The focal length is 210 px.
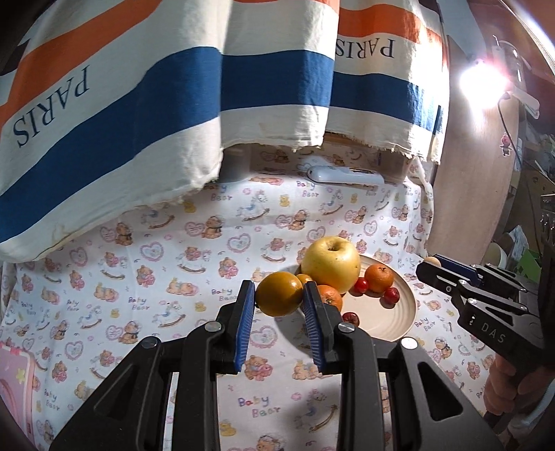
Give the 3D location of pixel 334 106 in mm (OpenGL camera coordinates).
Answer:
(100, 214, -310)

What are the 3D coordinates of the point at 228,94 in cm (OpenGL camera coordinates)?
(-5.1, 14.7, -19.0)

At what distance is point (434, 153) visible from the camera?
0.972 feet

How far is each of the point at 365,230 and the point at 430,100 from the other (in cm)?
28.8

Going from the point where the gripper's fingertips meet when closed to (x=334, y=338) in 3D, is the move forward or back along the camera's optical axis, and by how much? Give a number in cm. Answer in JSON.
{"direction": "back", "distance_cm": 5.6}

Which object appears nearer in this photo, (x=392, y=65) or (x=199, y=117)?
(x=199, y=117)

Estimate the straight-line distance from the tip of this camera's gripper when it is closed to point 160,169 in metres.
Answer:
0.12

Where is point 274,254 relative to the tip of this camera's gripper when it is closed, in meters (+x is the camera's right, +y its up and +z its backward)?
(-0.003, -0.003, -0.216)

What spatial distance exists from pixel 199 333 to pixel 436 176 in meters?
0.56

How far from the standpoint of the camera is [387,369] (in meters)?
0.06

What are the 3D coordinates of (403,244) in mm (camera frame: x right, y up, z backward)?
(287, -29, -420)

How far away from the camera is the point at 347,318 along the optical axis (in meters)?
0.24

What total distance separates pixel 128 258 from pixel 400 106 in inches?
18.02

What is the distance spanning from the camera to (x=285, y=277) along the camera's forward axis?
12.3 cm

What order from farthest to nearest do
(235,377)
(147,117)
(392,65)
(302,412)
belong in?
(392,65)
(235,377)
(302,412)
(147,117)

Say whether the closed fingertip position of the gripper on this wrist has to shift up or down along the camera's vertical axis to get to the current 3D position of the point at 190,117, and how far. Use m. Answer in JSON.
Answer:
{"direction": "up", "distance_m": 0.118}

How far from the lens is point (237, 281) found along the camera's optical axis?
0.32m

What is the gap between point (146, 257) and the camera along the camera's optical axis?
26.7 cm

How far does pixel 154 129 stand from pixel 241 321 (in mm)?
147

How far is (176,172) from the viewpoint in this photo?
0.14m

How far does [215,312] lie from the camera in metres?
0.26

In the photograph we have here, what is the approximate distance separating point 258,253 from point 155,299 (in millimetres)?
177

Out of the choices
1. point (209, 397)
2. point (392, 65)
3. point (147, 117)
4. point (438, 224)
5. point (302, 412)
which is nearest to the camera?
point (209, 397)

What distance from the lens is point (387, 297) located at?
0.922 feet

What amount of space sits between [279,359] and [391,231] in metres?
0.35

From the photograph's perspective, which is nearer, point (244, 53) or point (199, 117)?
point (199, 117)

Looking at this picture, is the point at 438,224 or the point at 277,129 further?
the point at 438,224
